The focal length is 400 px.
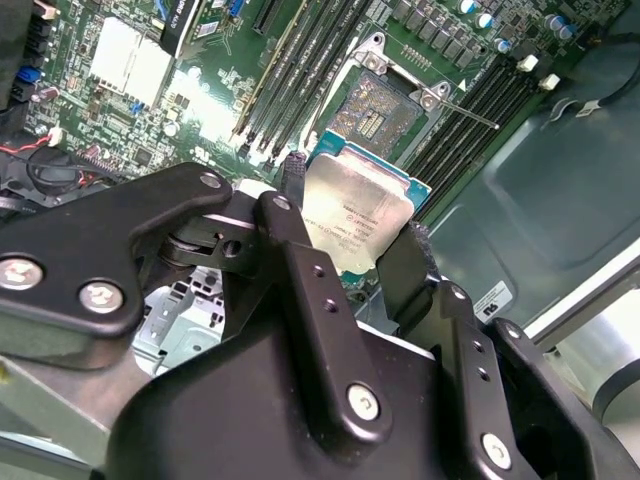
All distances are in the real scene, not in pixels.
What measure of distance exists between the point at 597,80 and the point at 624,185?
0.287ft

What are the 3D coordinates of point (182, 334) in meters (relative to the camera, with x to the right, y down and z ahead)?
(-0.099, 0.070, 0.288)

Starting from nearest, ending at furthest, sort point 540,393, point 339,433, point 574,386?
1. point 339,433
2. point 540,393
3. point 574,386

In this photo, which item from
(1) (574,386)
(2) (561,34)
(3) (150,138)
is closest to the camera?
(2) (561,34)

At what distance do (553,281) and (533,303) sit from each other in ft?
0.048

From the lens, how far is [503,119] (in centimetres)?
27.7

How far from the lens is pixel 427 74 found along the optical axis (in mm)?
265

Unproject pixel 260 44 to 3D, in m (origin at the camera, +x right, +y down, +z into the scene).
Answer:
(-0.038, -0.127, 0.259)

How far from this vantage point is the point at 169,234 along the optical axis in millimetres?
95

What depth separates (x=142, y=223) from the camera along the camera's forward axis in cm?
8.0

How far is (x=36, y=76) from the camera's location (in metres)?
0.270

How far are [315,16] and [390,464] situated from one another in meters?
0.256

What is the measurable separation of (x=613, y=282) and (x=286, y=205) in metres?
0.147

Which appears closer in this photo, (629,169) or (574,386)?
(629,169)

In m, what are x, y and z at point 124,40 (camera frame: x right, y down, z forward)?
(-0.124, -0.127, 0.252)

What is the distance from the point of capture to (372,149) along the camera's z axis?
291mm

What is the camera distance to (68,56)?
266 millimetres

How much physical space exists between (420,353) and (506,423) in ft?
0.080

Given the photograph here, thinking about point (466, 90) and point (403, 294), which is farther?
point (466, 90)

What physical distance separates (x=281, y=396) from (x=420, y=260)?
0.086m

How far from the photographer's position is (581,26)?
0.248 metres

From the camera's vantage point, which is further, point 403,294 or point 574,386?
point 574,386

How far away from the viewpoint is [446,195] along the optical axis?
1.021ft
